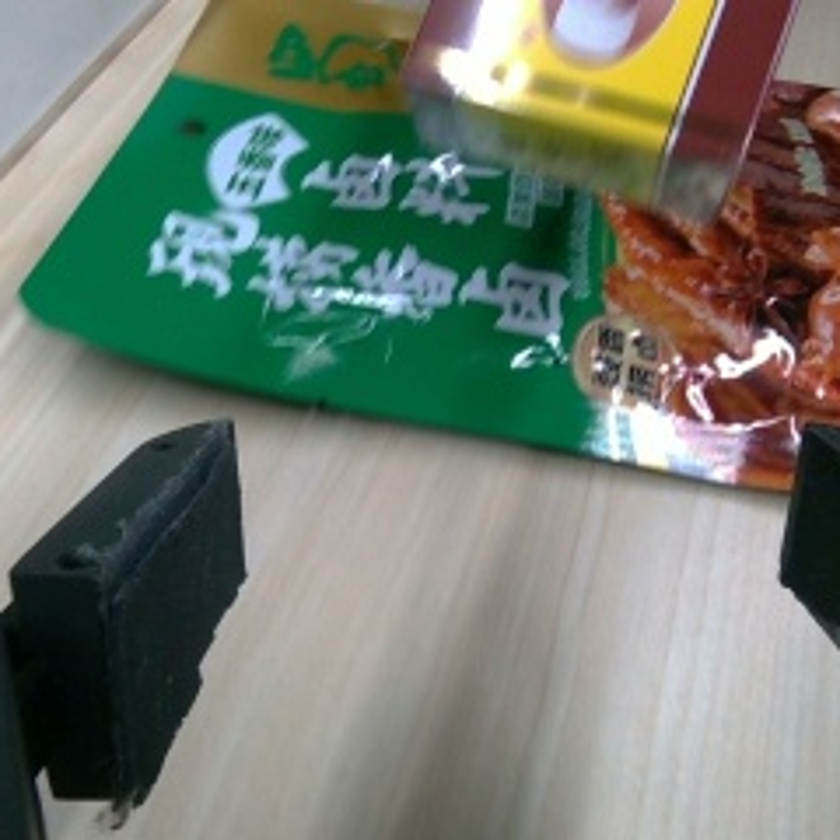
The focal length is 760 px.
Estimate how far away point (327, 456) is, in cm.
17.1
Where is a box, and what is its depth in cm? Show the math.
Position in the image: (589, 82)
Edge pixels: (414, 112), (754, 112)
Size in pixels = 754 - 414 = 340 px
Actual size ≈ 5.4 cm
Distance from the camera = focal length · actual size / size in pixels = 760 · 5.4 / 340 = 12.1 cm
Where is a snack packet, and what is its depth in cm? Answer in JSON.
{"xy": [442, 278], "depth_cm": 18.3}
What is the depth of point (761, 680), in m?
0.155
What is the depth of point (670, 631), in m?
0.158
